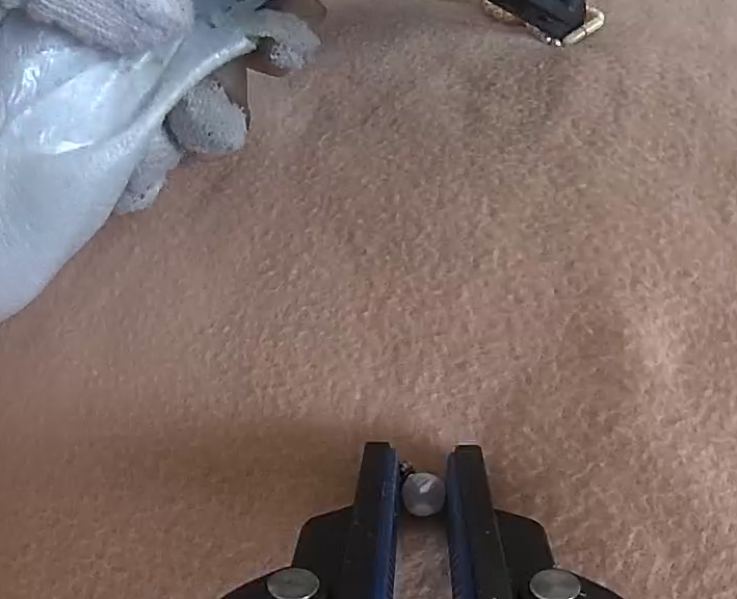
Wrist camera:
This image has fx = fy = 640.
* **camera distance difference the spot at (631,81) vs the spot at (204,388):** 0.040 m
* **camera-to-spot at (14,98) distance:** 0.119 m
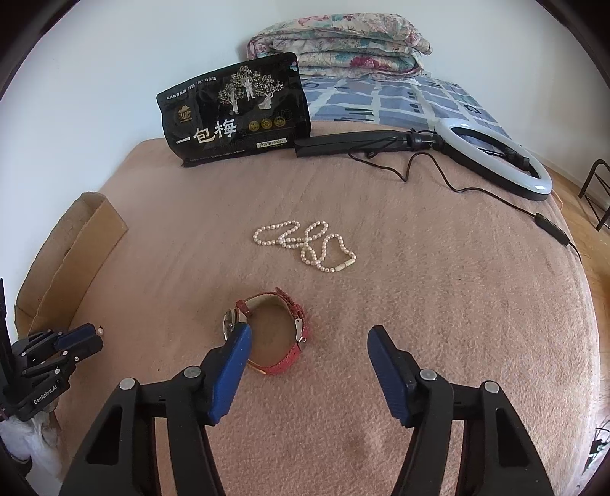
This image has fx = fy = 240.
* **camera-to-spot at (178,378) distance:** 0.066 m
